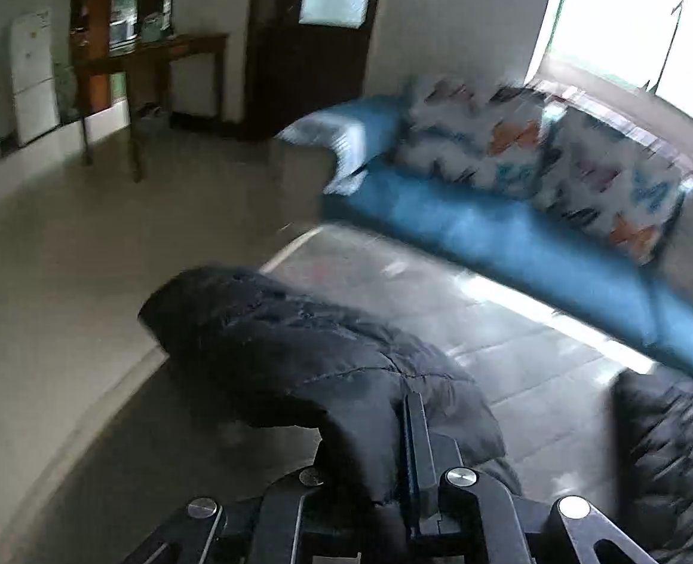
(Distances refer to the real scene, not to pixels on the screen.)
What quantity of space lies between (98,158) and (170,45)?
3.127 feet

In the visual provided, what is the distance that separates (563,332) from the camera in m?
0.315

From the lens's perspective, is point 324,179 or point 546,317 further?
point 324,179

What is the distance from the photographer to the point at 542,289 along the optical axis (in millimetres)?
940

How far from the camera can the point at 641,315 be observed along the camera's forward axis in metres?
0.911

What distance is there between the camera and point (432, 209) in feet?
3.803

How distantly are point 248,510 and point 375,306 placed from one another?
27.6 centimetres

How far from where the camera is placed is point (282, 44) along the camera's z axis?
1.872m

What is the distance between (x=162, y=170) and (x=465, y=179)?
1.667 m

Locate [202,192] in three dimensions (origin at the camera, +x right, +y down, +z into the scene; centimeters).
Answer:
(-74.6, -46.1, 175.2)

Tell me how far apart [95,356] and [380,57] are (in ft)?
5.715

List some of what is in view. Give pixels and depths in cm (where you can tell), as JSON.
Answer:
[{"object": "dark door", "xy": [318, 30], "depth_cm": 173.2}, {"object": "wooden table", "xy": [151, 66]}, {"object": "mat", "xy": [509, 347], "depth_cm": 29.1}]

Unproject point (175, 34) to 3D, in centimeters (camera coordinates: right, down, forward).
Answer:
(-121.9, -168.6, 189.5)

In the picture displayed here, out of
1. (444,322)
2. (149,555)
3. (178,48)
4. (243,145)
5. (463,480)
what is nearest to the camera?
(149,555)

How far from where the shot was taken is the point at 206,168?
1951 mm

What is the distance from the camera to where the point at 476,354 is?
0.283 metres

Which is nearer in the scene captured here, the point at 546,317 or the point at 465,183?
the point at 546,317

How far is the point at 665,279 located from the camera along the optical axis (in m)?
1.108
